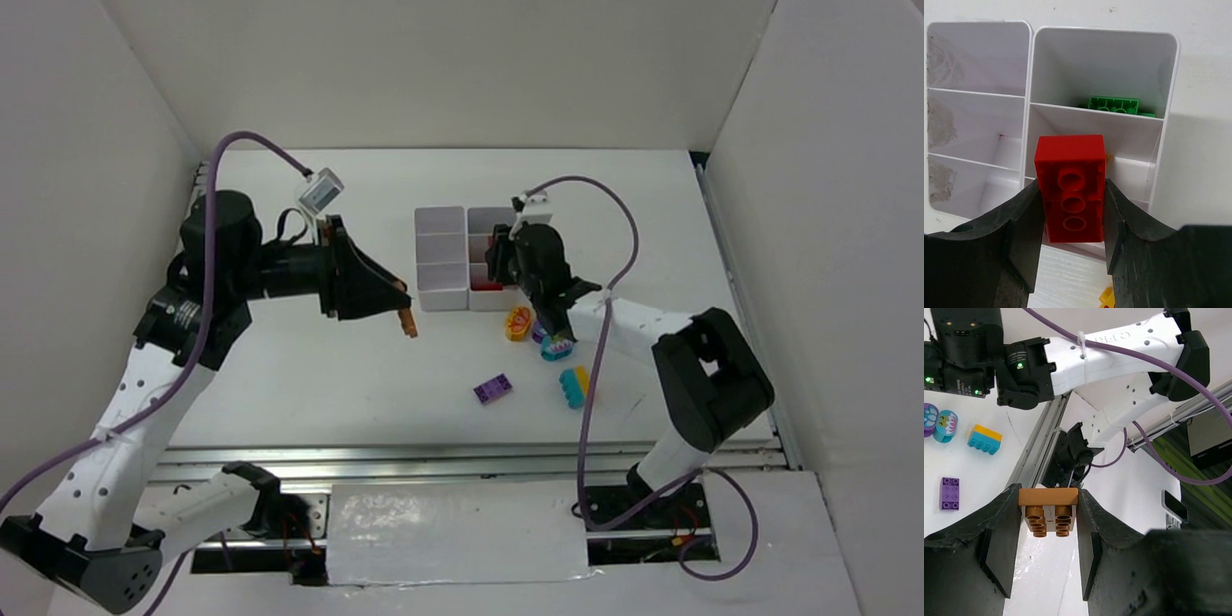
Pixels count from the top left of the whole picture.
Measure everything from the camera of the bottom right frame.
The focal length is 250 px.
Prompt: Tell me whether the purple brick at (x=950, y=493) is left or right of the end effector.
1. left
2. right
Response: 1

Prompt: Teleop check — nudging the hand 23 centimeters forward, would it still be short of the blue-and-yellow brick at (x=985, y=439)?
1. Yes
2. No
Response: 1

Prompt: Is the blue-and-yellow brick at (x=985, y=439) left or right of the gripper, and by how much?
1. right by 16 centimeters
2. left by 16 centimeters
Response: 2

Prompt: how far in front of the tool tip is the purple brick at (x=950, y=493), along the approach
1. 59 centimeters
2. 17 centimeters
3. 39 centimeters
4. 26 centimeters
Response: 2

